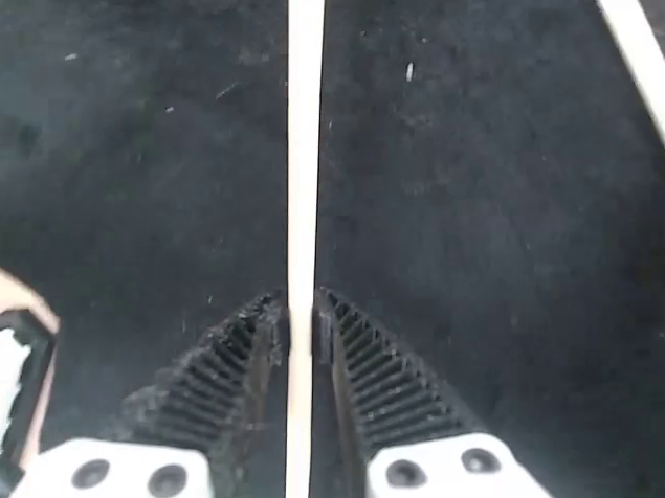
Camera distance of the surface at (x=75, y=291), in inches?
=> approximately 5.8 in
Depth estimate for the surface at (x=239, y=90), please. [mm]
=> approximately 127 mm
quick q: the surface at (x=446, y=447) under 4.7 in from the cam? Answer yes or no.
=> yes
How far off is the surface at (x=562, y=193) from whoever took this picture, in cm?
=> approximately 13.4 cm
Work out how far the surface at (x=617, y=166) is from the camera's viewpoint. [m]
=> approximately 0.132 m
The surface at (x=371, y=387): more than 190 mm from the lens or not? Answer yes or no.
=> no
